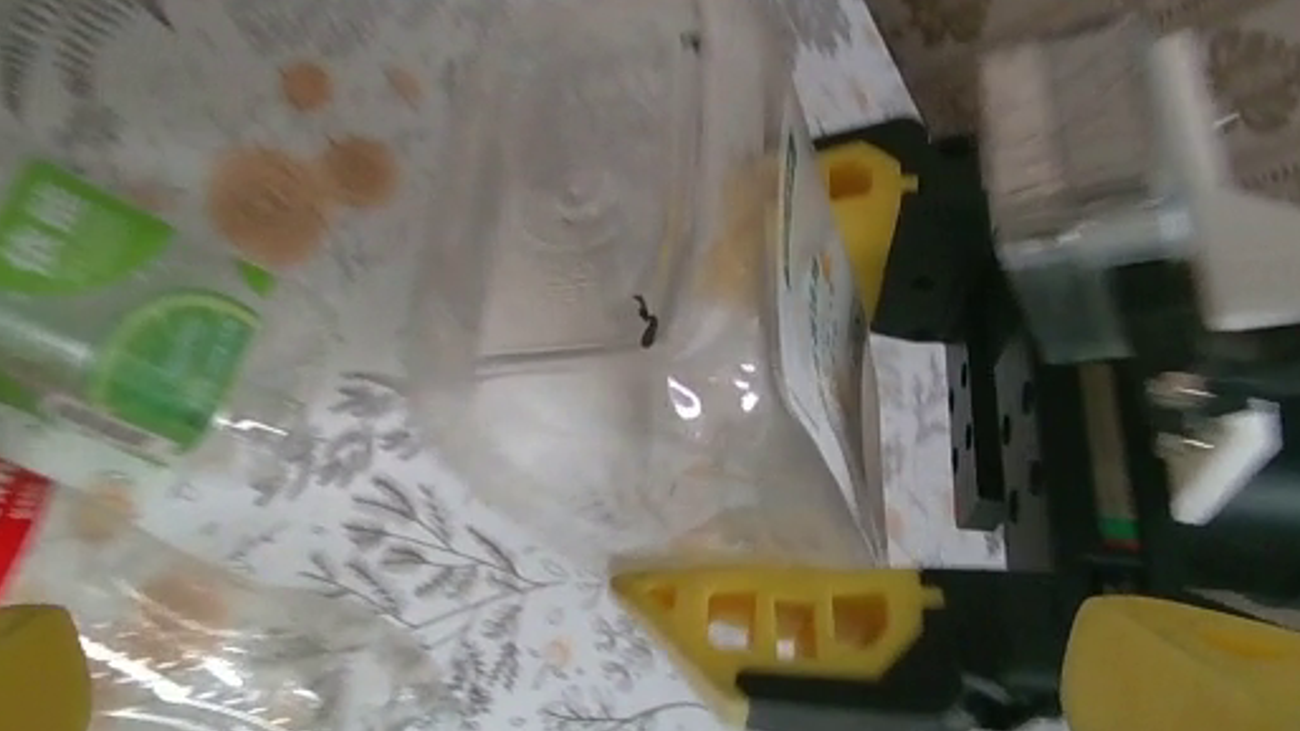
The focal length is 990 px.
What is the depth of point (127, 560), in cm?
28.8
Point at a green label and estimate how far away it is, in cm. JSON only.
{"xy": [99, 325], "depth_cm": 25.1}
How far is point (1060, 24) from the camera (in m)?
0.66
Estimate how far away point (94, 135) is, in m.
0.33
